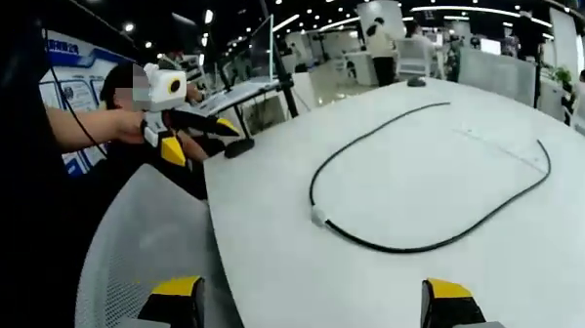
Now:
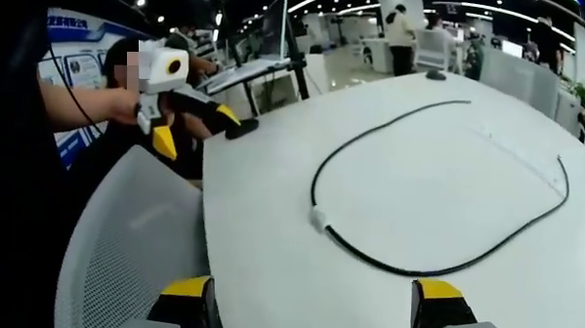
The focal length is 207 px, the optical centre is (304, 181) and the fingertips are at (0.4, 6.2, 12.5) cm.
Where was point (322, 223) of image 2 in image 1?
[321, 218]
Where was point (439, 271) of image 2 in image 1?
[432, 246]
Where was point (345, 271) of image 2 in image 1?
[346, 259]
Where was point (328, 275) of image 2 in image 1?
[331, 262]
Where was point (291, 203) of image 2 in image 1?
[293, 205]
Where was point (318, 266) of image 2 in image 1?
[322, 255]
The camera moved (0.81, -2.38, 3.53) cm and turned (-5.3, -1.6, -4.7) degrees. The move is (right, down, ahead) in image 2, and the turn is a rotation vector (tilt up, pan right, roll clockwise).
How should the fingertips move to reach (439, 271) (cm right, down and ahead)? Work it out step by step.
Match in image 1: (432, 246)
Lens distortion: too large to triangulate
Estimated depth ≈ 17.0 cm
Right of the camera ≈ 14.3 cm
Down from the camera ≈ 9.6 cm
From the fingertips = (right, down, depth) − fingertips = (14.3, 9.6, 17.0) − (0.4, 6.2, 12.5) = (13.9, 3.4, 4.5) cm
Is that point where the fingertips would close? no
